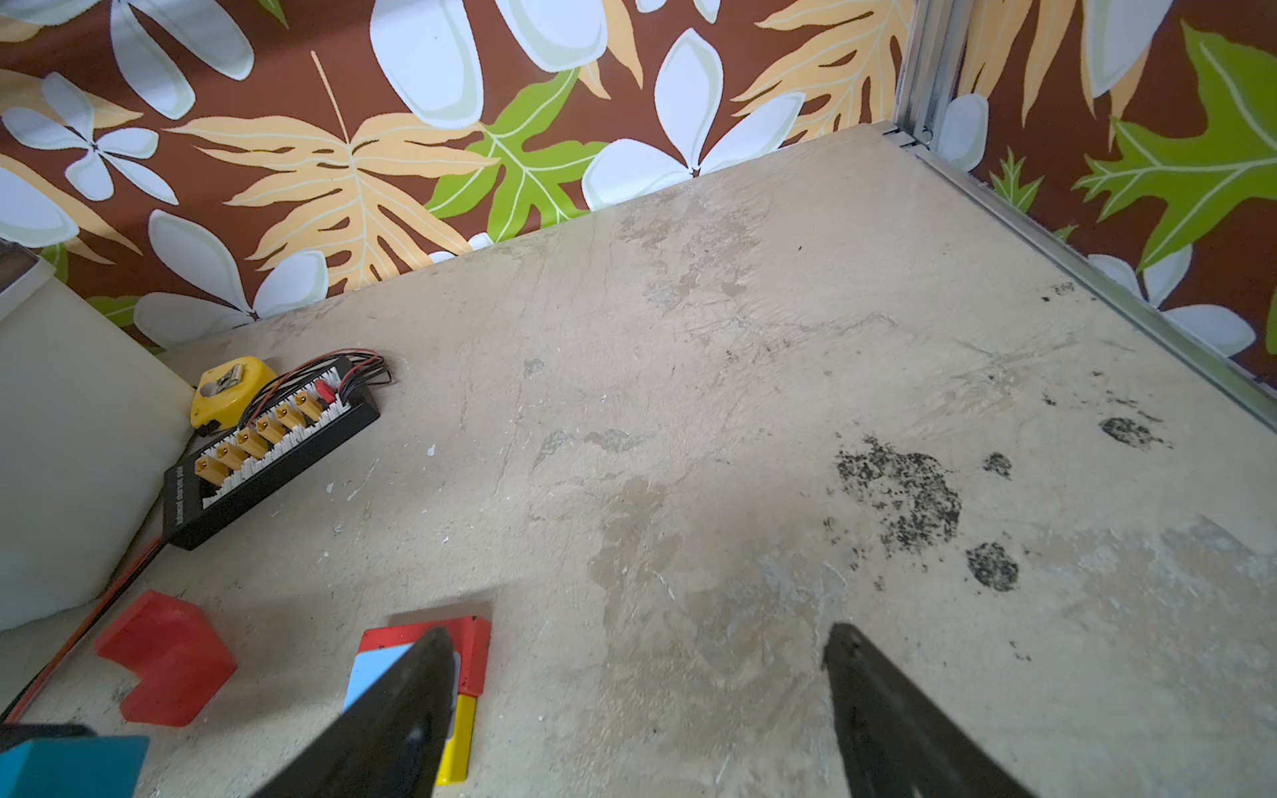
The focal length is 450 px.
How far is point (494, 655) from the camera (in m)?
0.212
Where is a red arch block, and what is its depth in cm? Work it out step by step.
Location: (161, 638)
Endpoints: (117, 619), (204, 705)
Apparent size = √((204 - 117)² + (705 - 619)²) = 122 px
True size ≈ 6.5 cm
Distance = focal length · true size / apparent size = 450 · 6.5 / 122 = 24.0 cm
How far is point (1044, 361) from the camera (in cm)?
24.0
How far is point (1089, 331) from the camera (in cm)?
24.5
